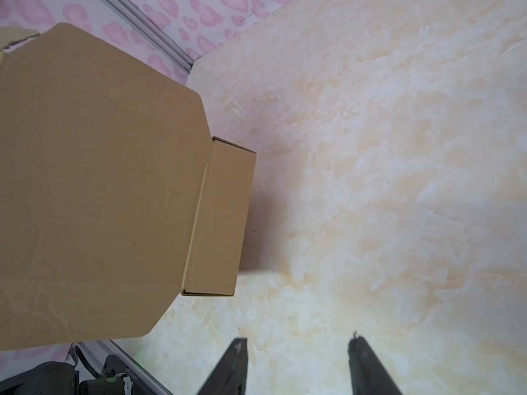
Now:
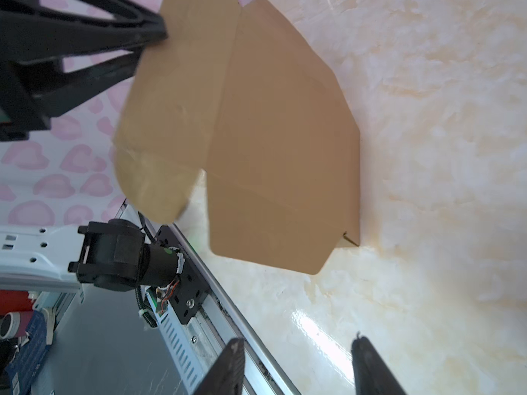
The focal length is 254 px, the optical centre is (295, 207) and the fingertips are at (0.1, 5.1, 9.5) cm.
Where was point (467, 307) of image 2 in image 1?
[367, 301]
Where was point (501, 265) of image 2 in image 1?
[377, 253]
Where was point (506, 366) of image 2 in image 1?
[409, 338]
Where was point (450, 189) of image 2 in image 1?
[327, 210]
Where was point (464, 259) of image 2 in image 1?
[352, 260]
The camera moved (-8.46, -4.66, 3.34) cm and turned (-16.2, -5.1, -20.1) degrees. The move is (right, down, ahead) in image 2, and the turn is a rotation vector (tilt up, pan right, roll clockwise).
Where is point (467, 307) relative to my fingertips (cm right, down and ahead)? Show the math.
Same point in image 1: (367, 301)
Lens distortion: small
Corrected for the turn = (367, 301) rotated by (16.2, 5.1, 20.1) degrees = (362, 249)
Parallax in x = 362 - 467 = -105 px
Pixels from centre = 362 - 295 = 67 px
Depth = (focal length * move right - pixels from centre * move ahead) / parallax = (254 * (-8.46) - 67 * 3.34) / (-105) = (-2148.84 - 223.78) / (-105) = -2372.62 / (-105) = 22.6 cm
Right of the camera: about 15.4 cm
Down from the camera: about 8.4 cm
From the fingertips = (right, down, depth) - fingertips = (15.4, 8.4, 22.6) - (0.1, 5.1, 9.5) = (15.3, 3.3, 13.1) cm
Would closing now pinch that exact spot? no
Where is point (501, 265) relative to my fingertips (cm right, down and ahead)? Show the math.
Same point in image 1: (377, 253)
Lens distortion: small
Corrected for the turn = (377, 253) rotated by (16.2, 5.1, 20.1) degrees = (391, 212)
Parallax in x = 391 - 501 = -110 px
Pixels from centre = 391 - 295 = 96 px
Depth = (focal length * move right - pixels from centre * move ahead) / parallax = (254 * (-8.46) - 96 * 3.34) / (-110) = (-2148.84 - 320.64) / (-110) = -2469.48 / (-110) = 22.4 cm
Right of the camera: about 18.2 cm
Down from the camera: about 4.8 cm
From the fingertips = (right, down, depth) - fingertips = (18.2, 4.8, 22.4) - (0.1, 5.1, 9.5) = (18.1, -0.3, 12.9) cm
Would closing now pinch that exact spot? no
